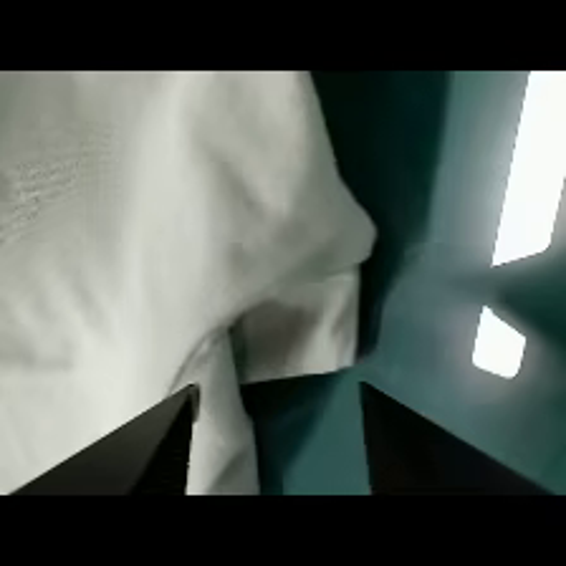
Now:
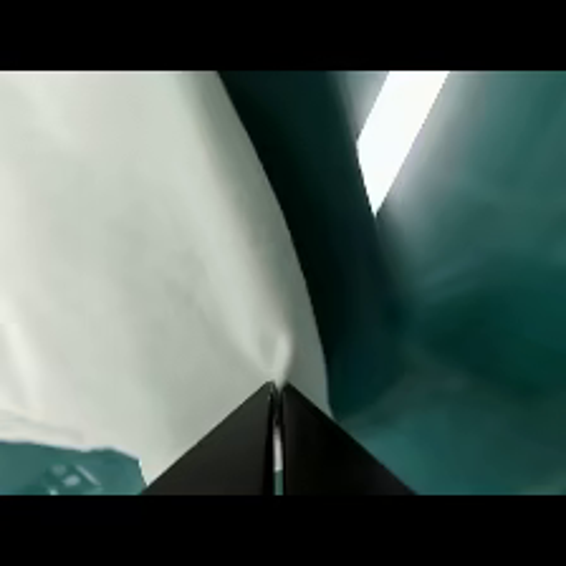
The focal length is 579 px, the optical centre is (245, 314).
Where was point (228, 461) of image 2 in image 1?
on the gripper
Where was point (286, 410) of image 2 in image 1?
on the gripper
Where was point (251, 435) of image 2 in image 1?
on the gripper
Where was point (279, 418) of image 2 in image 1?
on the gripper
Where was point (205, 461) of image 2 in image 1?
on the gripper
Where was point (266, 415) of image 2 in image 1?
on the gripper
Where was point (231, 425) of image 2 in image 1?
on the gripper
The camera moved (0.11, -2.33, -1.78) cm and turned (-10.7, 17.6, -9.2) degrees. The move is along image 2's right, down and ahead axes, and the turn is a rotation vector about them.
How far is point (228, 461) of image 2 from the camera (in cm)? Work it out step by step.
Match in image 1: it moves with the camera, so can't triangulate
Estimated depth: about 11.6 cm
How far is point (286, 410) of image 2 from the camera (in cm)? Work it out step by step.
Match in image 1: it moves with the camera, so can't triangulate
Estimated depth: about 14.4 cm
